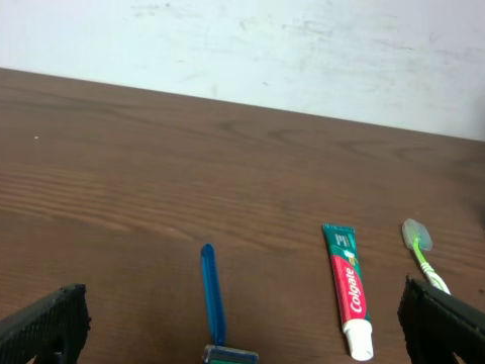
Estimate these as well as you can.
1. Suppose the green toothbrush at pixel x=418, y=241 was accidentally set down in the toothpaste tube at pixel x=340, y=234's spot. To return it, should it go right or left in this view?
[1] left
[2] right
2
2. If this photo were flipped horizontally, left to right, would the toothpaste tube at pixel x=340, y=234 be on the left or right side of the green toothbrush at pixel x=418, y=241?
[1] left
[2] right
2
